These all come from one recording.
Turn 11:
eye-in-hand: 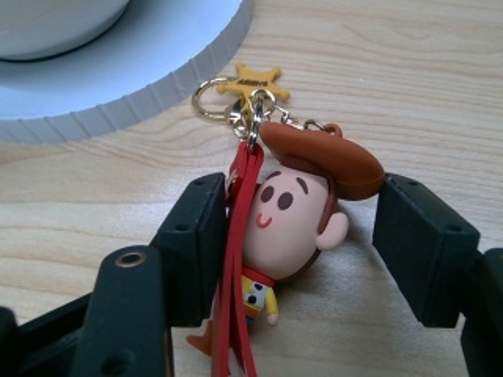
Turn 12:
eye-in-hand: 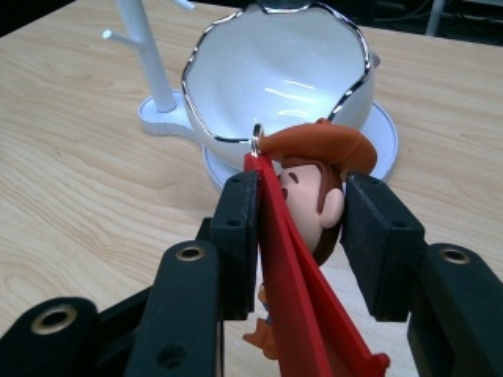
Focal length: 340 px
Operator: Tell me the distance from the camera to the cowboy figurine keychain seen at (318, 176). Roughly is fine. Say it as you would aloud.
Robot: One hundred six millimetres
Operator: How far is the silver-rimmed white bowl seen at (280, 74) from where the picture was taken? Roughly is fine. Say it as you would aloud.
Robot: Three hundred six millimetres
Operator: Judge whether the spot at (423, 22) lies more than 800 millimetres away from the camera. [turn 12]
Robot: Yes
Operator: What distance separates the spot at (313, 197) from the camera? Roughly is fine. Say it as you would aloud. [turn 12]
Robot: One hundred millimetres
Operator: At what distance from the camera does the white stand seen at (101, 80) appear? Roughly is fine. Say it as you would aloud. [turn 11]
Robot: One hundred forty millimetres
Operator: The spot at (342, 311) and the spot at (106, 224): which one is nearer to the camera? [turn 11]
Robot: The spot at (342, 311)
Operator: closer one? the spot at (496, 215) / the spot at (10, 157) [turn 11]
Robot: The spot at (496, 215)
